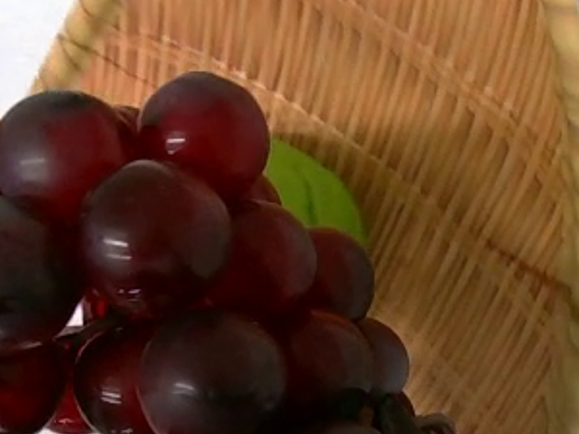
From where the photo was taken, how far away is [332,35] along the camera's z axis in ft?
0.71

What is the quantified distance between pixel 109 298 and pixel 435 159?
0.12m

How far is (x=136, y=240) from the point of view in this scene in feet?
0.36

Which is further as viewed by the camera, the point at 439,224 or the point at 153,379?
the point at 439,224

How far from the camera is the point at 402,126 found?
0.694 ft

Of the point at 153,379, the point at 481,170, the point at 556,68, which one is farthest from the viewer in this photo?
the point at 481,170

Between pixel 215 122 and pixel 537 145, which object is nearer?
pixel 215 122

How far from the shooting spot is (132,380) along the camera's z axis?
0.384ft

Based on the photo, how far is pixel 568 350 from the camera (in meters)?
0.18

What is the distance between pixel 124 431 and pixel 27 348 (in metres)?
0.02

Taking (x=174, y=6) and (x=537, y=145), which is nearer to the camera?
(x=537, y=145)

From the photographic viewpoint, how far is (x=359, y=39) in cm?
21.2

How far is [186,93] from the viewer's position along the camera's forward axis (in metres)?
0.13

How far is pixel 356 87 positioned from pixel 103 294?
0.12m

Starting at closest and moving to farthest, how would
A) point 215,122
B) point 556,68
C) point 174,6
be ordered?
1. point 215,122
2. point 556,68
3. point 174,6

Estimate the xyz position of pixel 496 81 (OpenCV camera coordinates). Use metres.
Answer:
(0.052, -0.033, 0.191)

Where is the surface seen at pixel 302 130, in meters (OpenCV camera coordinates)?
(0.004, -0.025, 0.230)

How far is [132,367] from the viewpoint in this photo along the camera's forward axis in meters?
0.12

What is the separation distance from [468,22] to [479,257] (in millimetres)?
61

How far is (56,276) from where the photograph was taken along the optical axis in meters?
0.11

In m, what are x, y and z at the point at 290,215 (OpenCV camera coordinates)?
(0.000, 0.000, 0.133)

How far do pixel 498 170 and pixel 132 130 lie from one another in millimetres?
105

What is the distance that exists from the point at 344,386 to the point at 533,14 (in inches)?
4.15
